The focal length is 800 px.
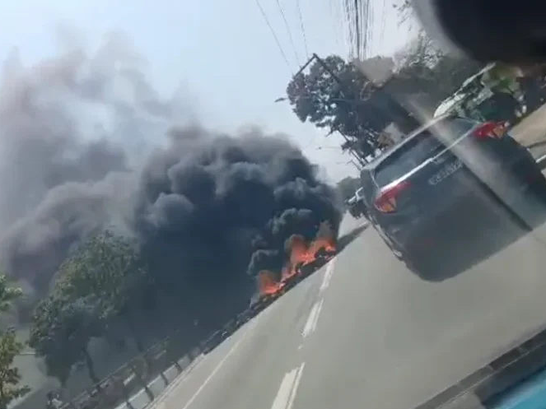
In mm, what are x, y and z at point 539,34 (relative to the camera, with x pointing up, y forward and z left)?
(877, 4162, -1369)

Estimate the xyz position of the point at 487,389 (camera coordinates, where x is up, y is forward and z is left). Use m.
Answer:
(-1.00, 4.34, -1.16)

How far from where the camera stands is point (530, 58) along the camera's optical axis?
4.55 m

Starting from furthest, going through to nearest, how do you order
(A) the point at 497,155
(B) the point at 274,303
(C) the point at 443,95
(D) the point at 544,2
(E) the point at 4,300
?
(C) the point at 443,95, (B) the point at 274,303, (E) the point at 4,300, (A) the point at 497,155, (D) the point at 544,2

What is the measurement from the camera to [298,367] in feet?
36.8

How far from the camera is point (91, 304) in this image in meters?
44.8

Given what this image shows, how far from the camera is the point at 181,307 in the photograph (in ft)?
161

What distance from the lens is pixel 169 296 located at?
49.4 m

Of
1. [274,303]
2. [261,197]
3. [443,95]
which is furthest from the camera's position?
[261,197]

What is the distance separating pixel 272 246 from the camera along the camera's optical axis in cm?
4550

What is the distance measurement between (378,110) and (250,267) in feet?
35.7

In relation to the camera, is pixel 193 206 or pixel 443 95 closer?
pixel 443 95

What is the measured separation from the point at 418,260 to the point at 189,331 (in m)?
36.5

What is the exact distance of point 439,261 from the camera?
35.9ft

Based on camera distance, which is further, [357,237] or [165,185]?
[165,185]

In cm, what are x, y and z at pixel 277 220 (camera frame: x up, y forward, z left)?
(-95, 4642, -28)

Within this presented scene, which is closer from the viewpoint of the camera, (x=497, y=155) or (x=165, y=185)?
(x=497, y=155)

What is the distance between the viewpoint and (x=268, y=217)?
48377 mm

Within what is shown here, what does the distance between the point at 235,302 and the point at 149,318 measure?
5.82 meters

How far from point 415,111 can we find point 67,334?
22.0m

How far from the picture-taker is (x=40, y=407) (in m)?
40.8

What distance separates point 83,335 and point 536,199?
3703 centimetres

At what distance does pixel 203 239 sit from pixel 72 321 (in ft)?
32.0
